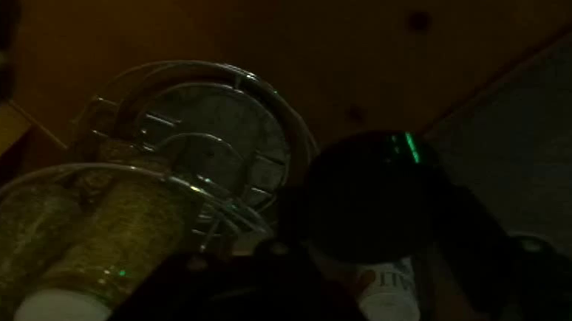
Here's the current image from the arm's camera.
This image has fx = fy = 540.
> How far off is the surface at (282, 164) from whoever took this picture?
40.6 cm
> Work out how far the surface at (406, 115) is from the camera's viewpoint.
38.3 cm
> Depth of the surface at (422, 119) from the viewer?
38.3 cm
